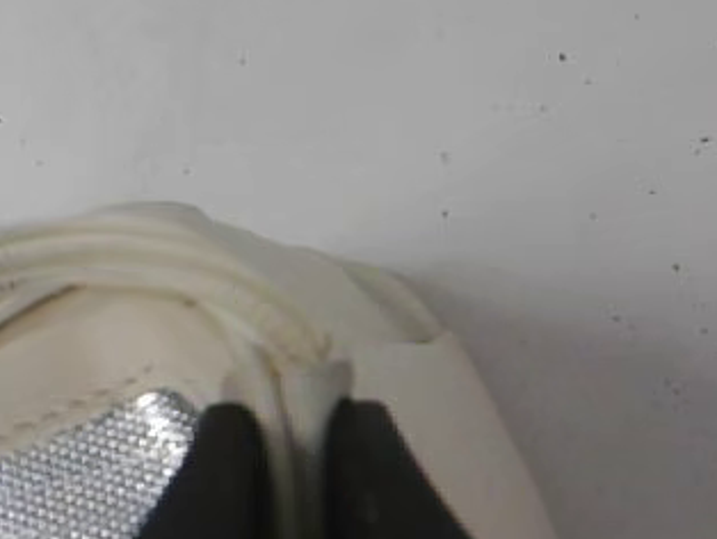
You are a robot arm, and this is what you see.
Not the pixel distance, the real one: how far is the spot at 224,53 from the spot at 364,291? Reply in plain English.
The distance from the spot at 224,53 to the spot at 364,291 is 5.3 centimeters.
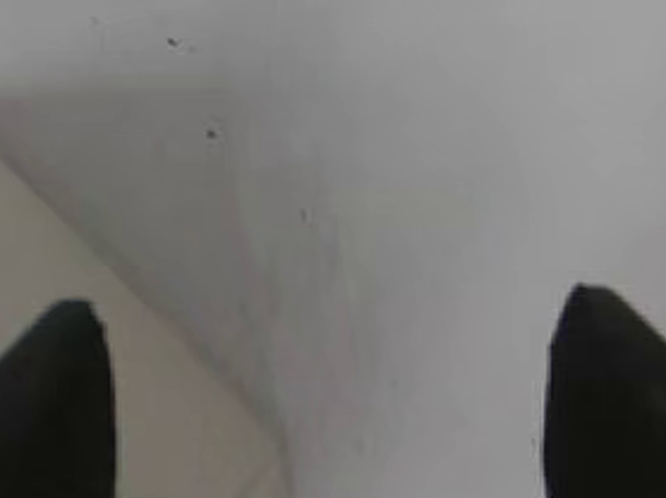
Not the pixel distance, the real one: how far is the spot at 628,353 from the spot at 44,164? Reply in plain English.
The distance from the spot at 628,353 to the spot at 44,164 is 22.2 centimeters.
